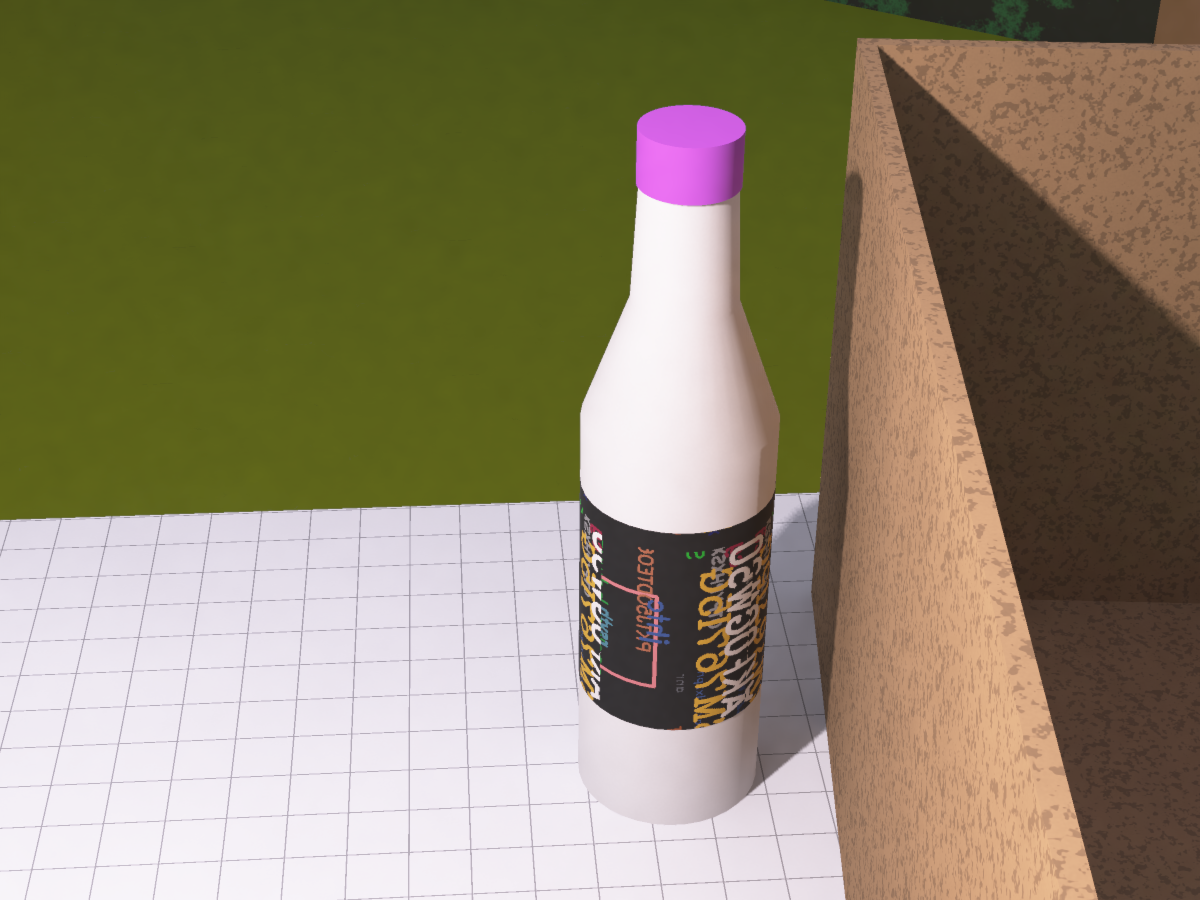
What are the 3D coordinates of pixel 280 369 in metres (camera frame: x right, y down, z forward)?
(-0.413, -0.104, 2.594)

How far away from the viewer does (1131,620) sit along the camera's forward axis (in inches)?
29.29

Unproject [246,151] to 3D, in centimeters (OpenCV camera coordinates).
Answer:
(-55.9, -47.2, 317.4)

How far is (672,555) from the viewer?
23.45 inches

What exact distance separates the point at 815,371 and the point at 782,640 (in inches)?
74.40

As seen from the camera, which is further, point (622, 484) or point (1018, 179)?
point (1018, 179)

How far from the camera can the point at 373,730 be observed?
0.69 meters

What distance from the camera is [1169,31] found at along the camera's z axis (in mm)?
2068

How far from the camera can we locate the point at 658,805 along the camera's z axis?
2.128ft

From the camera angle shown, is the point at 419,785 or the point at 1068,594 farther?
the point at 1068,594

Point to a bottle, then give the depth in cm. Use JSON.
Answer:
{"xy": [677, 497], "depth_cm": 58.5}

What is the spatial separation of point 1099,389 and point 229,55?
9.870 feet

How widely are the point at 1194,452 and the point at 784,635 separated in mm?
161

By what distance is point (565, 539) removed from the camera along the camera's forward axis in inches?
31.08

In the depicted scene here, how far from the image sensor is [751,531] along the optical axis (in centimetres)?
60.2

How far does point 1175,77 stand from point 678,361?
0.20 m

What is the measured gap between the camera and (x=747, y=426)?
584mm

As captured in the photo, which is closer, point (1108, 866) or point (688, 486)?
point (688, 486)
